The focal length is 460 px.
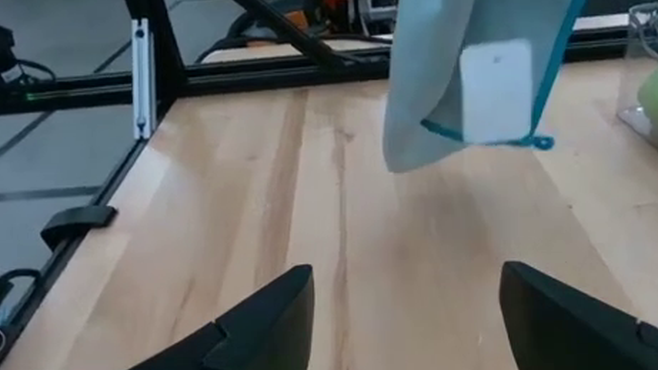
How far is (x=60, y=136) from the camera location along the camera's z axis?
245.1 cm

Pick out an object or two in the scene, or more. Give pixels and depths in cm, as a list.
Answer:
- small white tag [498,90]: 28.9 cm

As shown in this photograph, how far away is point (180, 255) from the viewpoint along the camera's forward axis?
1.256 feet

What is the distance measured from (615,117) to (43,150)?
252.4 cm

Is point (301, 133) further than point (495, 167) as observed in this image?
Yes

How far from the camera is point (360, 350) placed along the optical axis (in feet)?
0.932

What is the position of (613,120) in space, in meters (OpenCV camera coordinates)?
(0.304, -0.069, 0.475)

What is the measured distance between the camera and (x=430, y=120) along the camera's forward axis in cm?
31.8

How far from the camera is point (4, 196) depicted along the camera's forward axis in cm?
202.8

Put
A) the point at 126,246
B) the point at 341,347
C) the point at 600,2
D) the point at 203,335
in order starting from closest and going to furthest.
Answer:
the point at 203,335
the point at 341,347
the point at 126,246
the point at 600,2

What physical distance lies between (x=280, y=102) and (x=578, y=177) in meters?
0.370

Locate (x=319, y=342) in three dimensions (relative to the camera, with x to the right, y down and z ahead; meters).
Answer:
(-0.006, 0.101, 0.294)

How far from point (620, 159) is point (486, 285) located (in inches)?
8.44

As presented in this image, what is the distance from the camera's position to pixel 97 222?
1.391 feet

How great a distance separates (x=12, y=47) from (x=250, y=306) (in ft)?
2.495

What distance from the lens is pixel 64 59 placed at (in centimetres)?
331.8

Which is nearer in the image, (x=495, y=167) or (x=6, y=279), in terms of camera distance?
(x=6, y=279)

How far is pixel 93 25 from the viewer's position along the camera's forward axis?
3.887 meters
